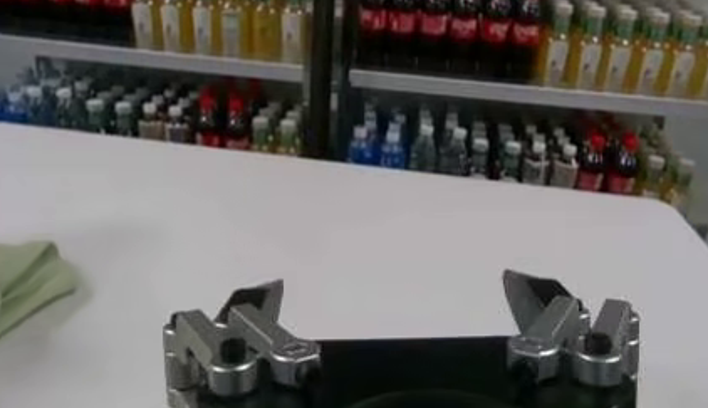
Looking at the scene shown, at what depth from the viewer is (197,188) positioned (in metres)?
0.57

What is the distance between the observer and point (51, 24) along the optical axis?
53.81 inches

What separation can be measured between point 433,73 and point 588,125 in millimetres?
474

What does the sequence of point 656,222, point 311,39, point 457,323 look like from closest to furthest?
point 457,323
point 656,222
point 311,39

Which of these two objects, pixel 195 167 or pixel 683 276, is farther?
pixel 195 167

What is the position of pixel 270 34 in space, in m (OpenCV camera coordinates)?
(-0.197, -0.405, 1.311)

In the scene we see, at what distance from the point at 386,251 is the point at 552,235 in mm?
166

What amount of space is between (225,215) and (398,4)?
88.7cm

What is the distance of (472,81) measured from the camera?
4.097 ft

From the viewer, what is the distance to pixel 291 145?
140.5 cm

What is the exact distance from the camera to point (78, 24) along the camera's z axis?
1.36 meters

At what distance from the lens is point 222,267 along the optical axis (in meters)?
0.46

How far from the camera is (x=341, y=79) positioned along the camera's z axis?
1.25 m

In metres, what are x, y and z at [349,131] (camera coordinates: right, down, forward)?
(-0.009, -0.182, 1.387)

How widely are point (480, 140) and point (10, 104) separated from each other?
1202 millimetres

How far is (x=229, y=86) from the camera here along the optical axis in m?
1.50

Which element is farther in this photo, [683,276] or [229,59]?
[229,59]

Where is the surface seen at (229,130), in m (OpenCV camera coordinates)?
(-0.314, -0.187, 1.405)

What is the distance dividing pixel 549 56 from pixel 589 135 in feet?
0.84

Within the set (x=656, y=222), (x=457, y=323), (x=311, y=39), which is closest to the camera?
(x=457, y=323)

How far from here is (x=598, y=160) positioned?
131.9 cm

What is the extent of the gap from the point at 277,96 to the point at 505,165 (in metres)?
0.65

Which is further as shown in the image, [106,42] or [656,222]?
[106,42]
